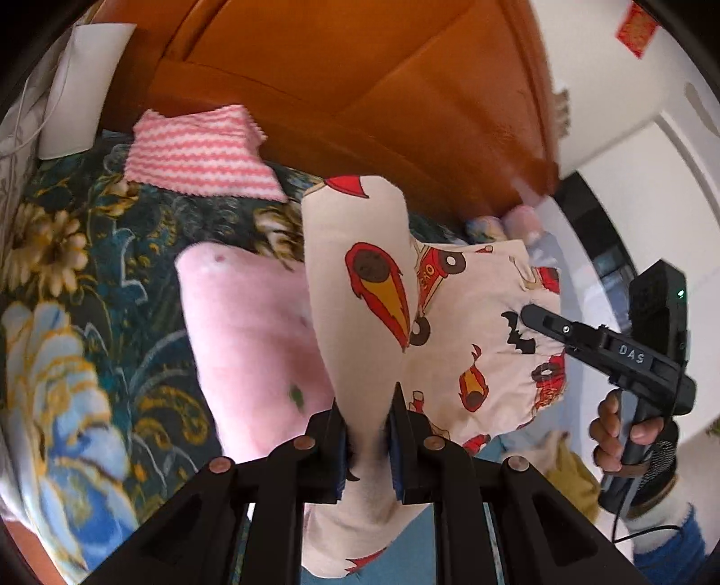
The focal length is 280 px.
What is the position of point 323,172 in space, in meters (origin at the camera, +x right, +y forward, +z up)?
(-0.079, 0.493, 0.272)

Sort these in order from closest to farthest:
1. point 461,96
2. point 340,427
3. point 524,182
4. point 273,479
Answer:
point 273,479 < point 340,427 < point 461,96 < point 524,182

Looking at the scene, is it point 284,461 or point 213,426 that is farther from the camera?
point 213,426

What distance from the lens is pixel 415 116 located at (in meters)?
0.425

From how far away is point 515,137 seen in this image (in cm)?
56.5

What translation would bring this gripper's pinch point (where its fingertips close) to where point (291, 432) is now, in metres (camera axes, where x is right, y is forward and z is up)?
(-0.045, 0.028, -0.041)

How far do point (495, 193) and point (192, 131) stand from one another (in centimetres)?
91.6

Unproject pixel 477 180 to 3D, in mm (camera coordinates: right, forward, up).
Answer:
(340, 715, 389)

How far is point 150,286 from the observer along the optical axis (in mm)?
187

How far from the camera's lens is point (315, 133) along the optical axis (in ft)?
1.306

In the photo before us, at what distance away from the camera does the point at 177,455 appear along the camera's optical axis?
0.493 ft

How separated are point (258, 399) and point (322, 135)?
0.436m

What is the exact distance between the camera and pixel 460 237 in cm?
96.0

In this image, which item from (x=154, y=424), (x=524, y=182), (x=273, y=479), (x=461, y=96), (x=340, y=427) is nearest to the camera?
(x=273, y=479)

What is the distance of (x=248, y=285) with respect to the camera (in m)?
0.194

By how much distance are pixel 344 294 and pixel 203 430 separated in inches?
6.61

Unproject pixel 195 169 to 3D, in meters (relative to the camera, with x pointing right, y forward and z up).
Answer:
(-0.196, 0.249, 0.164)

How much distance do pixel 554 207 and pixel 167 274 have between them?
1646 millimetres

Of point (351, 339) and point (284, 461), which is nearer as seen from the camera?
point (284, 461)

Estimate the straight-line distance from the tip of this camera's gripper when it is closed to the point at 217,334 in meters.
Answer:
0.108

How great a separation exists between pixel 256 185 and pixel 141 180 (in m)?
0.153

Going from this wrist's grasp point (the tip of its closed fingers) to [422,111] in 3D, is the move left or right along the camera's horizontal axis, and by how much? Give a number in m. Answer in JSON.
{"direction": "right", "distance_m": 0.111}

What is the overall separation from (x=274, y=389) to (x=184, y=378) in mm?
87

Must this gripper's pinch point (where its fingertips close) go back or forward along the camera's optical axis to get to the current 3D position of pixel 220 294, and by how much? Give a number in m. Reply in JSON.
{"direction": "forward", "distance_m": 0.051}

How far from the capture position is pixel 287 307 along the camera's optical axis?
207 mm

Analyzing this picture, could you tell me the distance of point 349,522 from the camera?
0.326 ft

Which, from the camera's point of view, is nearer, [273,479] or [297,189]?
[273,479]
